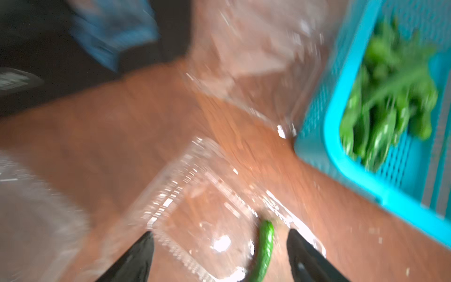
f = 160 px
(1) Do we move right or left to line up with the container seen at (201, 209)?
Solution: left
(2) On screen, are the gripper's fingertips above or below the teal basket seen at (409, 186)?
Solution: below
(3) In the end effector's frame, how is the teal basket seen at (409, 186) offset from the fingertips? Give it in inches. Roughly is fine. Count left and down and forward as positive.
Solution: [-11, 3, 5]
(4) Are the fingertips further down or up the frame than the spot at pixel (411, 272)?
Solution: up
